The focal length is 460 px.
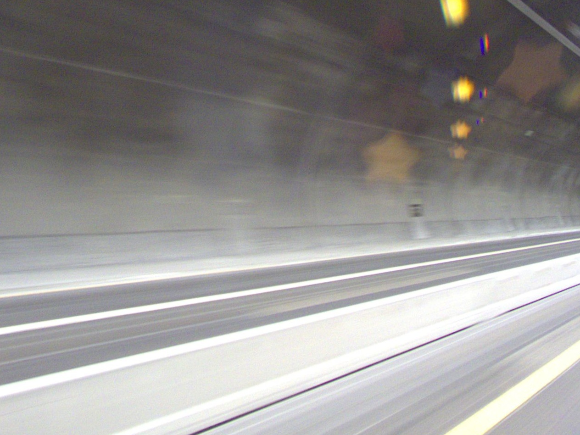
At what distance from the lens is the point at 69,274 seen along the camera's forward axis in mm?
8495

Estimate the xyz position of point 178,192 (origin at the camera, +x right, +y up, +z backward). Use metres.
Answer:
(-2.84, 0.60, -11.28)

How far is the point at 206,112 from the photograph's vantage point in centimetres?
1129

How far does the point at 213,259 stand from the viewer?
1123 centimetres

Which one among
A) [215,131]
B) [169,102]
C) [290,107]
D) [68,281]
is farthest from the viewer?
[290,107]

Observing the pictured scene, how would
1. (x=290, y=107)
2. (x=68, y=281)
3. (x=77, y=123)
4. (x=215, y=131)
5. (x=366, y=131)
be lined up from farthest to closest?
1. (x=366, y=131)
2. (x=290, y=107)
3. (x=215, y=131)
4. (x=77, y=123)
5. (x=68, y=281)

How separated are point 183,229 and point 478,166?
1723cm

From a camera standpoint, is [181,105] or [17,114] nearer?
[17,114]

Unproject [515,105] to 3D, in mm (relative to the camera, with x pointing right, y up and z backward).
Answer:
(10095, 4870, -21679)

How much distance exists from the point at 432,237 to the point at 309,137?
26.4 ft

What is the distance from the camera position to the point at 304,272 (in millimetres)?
10107

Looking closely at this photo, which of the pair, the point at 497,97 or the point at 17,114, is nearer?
the point at 17,114

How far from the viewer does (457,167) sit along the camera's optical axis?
72.1ft

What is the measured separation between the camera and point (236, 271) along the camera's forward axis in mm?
10213

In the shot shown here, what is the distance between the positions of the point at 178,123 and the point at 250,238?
380 cm

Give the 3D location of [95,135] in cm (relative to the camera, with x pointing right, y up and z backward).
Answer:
(-425, 172, -948)

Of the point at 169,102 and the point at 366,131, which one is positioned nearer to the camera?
the point at 169,102

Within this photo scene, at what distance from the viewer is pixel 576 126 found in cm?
2812

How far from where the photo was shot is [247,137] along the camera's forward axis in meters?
12.5

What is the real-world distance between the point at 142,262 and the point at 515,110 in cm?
1895

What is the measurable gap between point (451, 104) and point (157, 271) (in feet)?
45.3

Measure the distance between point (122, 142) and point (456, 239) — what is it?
14.2 meters

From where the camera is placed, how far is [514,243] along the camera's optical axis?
19.1 m
